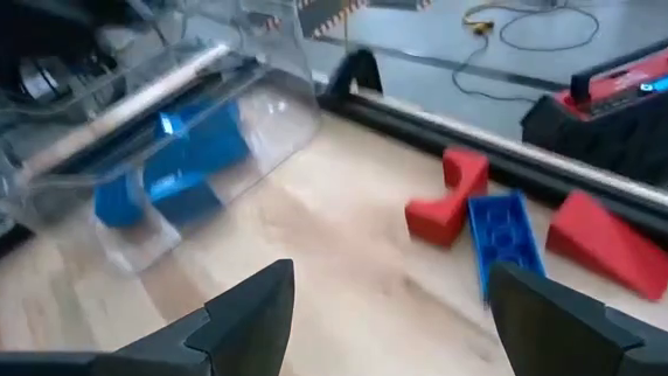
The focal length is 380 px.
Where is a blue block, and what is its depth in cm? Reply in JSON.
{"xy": [501, 238], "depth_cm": 21.7}
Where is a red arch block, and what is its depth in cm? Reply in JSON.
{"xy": [449, 199], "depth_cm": 23.3}
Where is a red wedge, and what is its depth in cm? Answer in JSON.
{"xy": [612, 248], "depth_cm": 20.3}
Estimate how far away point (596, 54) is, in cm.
172.4
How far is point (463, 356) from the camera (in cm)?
19.8
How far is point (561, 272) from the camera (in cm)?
21.5
